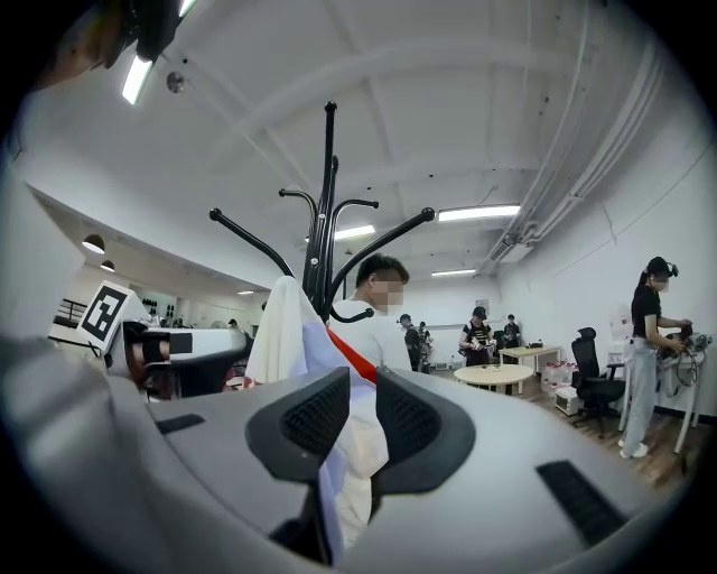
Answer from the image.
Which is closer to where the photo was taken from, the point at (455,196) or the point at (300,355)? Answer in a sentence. The point at (455,196) and the point at (300,355) differ in depth, and the closer of them is the point at (300,355).
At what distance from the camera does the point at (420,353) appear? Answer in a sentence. From where the picture was taken, the point at (420,353) is about 2.71 metres away.
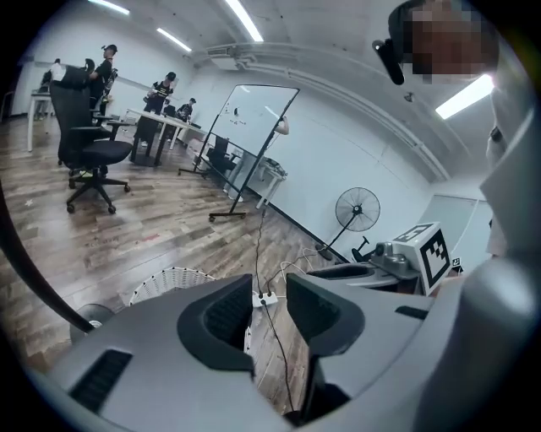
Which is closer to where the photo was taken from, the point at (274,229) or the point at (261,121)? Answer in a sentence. The point at (274,229) and the point at (261,121) differ in depth, and the closer of them is the point at (261,121).
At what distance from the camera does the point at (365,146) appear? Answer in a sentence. From where the picture was taken, the point at (365,146) is about 2.02 metres away.
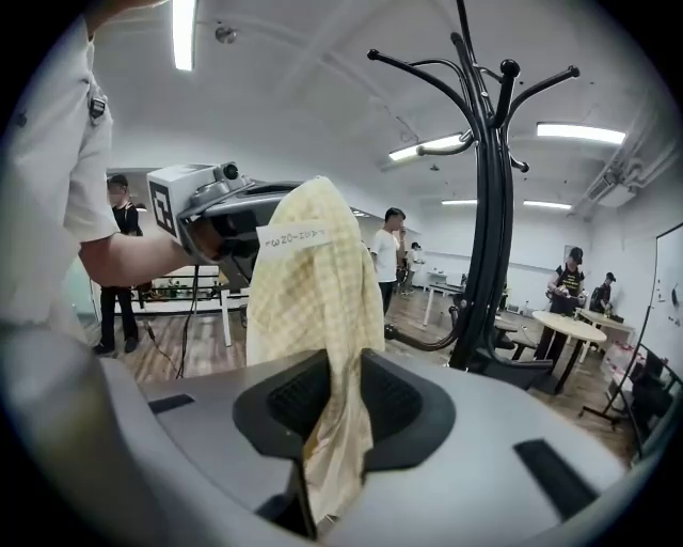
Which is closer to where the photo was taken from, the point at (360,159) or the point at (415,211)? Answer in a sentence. The point at (360,159) and the point at (415,211) differ in depth, and the closer of them is the point at (360,159).
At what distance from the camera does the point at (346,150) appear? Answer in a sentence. From where the picture was taken, the point at (346,150) is about 3.07 metres away.
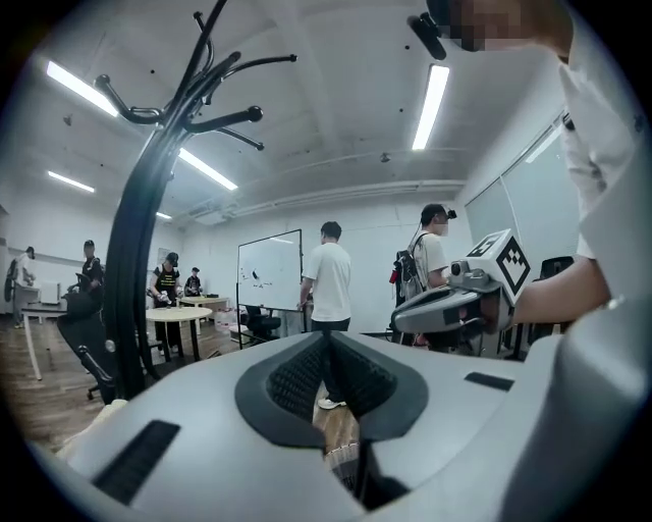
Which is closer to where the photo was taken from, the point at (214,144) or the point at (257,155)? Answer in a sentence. The point at (214,144) and the point at (257,155) differ in depth, and the closer of them is the point at (214,144).
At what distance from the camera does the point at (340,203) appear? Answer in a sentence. From where the picture was taken, the point at (340,203) is about 3.20 metres away.
